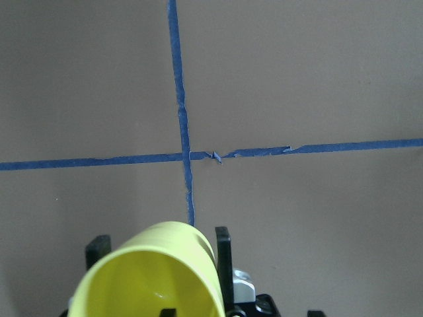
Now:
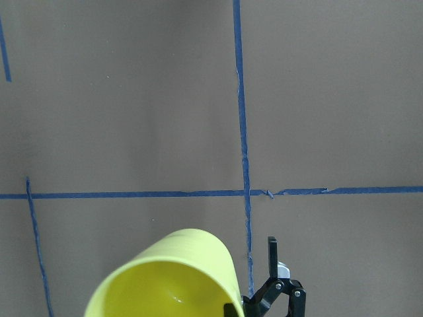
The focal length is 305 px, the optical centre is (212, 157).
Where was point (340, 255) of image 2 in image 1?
[304, 228]
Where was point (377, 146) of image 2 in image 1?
[353, 88]
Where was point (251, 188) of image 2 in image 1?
[192, 150]
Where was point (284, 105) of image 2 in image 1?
[234, 30]
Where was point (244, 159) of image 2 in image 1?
[181, 110]
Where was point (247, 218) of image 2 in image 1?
[188, 191]
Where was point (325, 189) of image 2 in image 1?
[288, 148]
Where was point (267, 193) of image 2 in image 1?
[213, 156]
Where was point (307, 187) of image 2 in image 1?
[265, 146]
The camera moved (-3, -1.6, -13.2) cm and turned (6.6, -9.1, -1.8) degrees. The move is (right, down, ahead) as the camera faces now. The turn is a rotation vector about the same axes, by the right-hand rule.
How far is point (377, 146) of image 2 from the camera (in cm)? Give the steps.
Same point in image 1: (353, 88)
Lens distortion: small
Corrected for the turn = (353, 88) rotated by (-6.6, 9.1, 1.8) degrees = (415, 125)
Parallax in x = 415 − 377 = 38 px
Pixels from centre = 415 − 212 = 203 px
Depth = (focal length × move right − pixels from centre × move ahead) / parallax = (305 × (-3) − 203 × (-13.2)) / 38 = (-915 − (-2679.6)) / 38 = 1764.6 / 38 = 46.4 cm
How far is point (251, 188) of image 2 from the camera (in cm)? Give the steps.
Same point in image 1: (192, 150)
Lens distortion: small
Corrected for the turn = (192, 150) rotated by (-6.6, 9.1, 1.8) degrees = (240, 185)
Parallax in x = 240 − 251 = -11 px
Pixels from centre = 240 − 212 = 28 px
Depth = (focal length × move right − pixels from centre × move ahead) / parallax = (305 × (-3) − 28 × (-13.2)) / (-11) = (-915 − (-369.6)) / (-11) = -545.4 / (-11) = 49.6 cm
